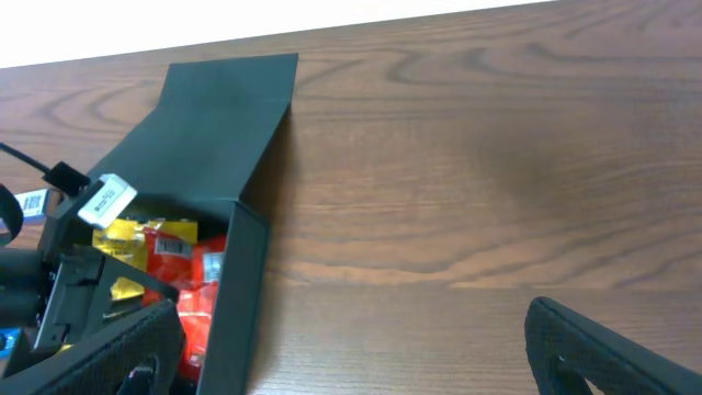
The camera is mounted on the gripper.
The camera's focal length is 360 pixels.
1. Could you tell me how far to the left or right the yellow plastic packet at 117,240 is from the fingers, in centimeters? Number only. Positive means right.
-25.9
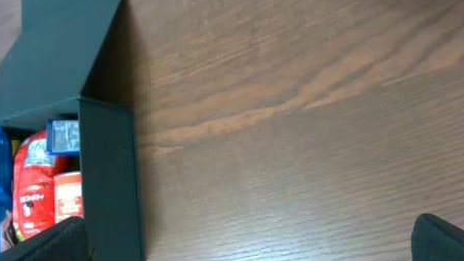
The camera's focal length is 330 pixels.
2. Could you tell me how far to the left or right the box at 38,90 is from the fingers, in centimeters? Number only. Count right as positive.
-23.6
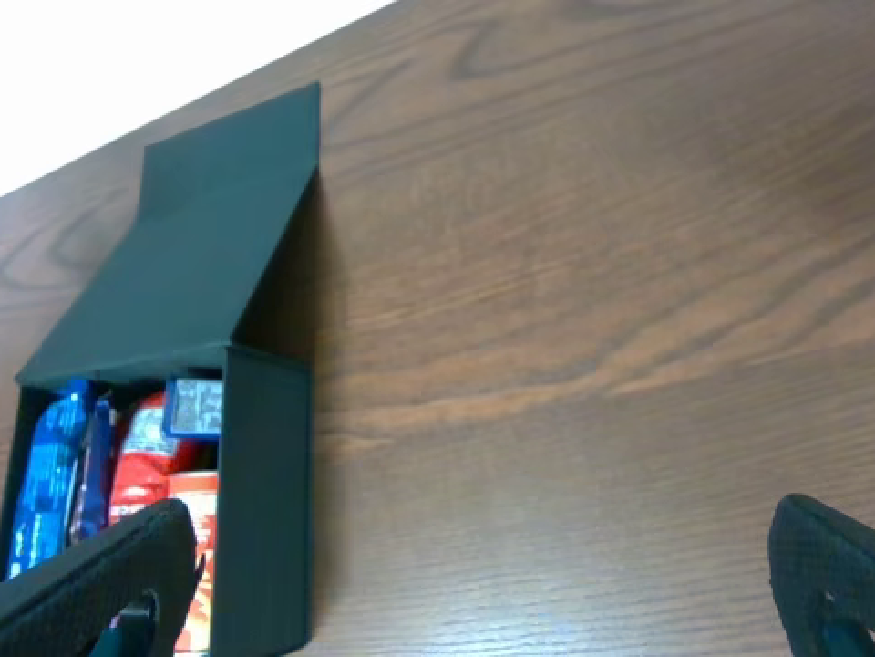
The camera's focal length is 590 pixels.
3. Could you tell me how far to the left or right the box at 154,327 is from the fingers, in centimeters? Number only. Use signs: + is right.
-21.6
